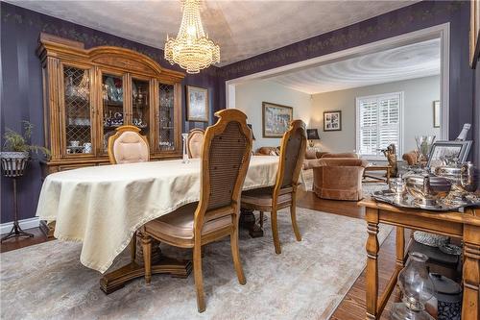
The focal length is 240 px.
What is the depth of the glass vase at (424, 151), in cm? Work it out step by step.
Endpoints: (423, 135), (424, 166)
Actual size ≈ 19.7 cm
Apparent size = √((424 − 423)² + (166 − 135)²) = 31 px
Depth = focal length × actual size / apparent size = 240 × 19.7 / 31 = 152.5 cm
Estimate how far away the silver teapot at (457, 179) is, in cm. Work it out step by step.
Endpoints: (435, 174), (477, 174)
Actual size ≈ 18.3 cm
Apparent size = 477 − 435 = 42 px
Depth = focal length × actual size / apparent size = 240 × 18.3 / 42 = 104.6 cm
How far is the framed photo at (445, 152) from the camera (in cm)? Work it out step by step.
Endpoints: (429, 154), (468, 153)
Actual size ≈ 24.2 cm
Apparent size = √((468 − 429)² + (154 − 153)²) = 39 px
Depth = focal length × actual size / apparent size = 240 × 24.2 / 39 = 148.9 cm
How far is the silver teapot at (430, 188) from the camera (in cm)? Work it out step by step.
Endpoints: (404, 179), (451, 187)
Actual size ≈ 17.6 cm
Apparent size = √((451 − 404)² + (187 − 179)²) = 48 px
Depth = focal length × actual size / apparent size = 240 × 17.6 / 48 = 88.0 cm
